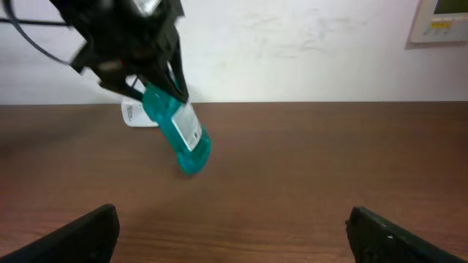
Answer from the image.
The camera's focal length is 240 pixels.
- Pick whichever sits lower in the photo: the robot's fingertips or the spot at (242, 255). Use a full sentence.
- In the photo, the spot at (242, 255) appears lower than the robot's fingertips.
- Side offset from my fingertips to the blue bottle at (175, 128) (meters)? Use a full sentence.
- To line the gripper up with the blue bottle at (175, 128), it needs to move 0.071 meters left.
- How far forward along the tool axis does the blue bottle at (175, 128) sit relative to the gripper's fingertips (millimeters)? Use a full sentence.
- The along-axis distance from the fingertips to the blue bottle at (175, 128) works out to 196 millimeters.
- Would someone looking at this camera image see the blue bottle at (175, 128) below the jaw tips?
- No.
